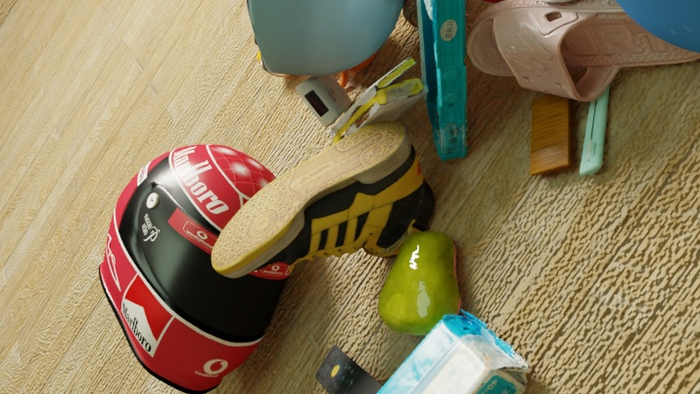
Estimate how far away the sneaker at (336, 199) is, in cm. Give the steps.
Edges: (214, 270), (420, 161)
Actual span parallel to the image plane ~ 24.4 cm
Apparent span = sqrt((420 - 214)**2 + (270 - 161)**2) = 233 px
Focal length ~ 900 px
Depth = focal length * actual span / apparent span = 900 * 24.4 / 233 = 94.2 cm
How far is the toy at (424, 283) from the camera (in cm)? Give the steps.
Edges: (419, 231), (419, 335)
Actual span parallel to the image plane ~ 10.1 cm
Apparent span = 335 - 231 = 104 px
Depth = focal length * actual span / apparent span = 900 * 10.1 / 104 = 87.4 cm
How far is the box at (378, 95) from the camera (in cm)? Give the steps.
Edges: (329, 131), (417, 61)
Actual span parallel to the image plane ~ 12.2 cm
Apparent span = sqrt((417 - 329)**2 + (131 - 61)**2) = 112 px
Depth = focal length * actual span / apparent span = 900 * 12.2 / 112 = 98.0 cm
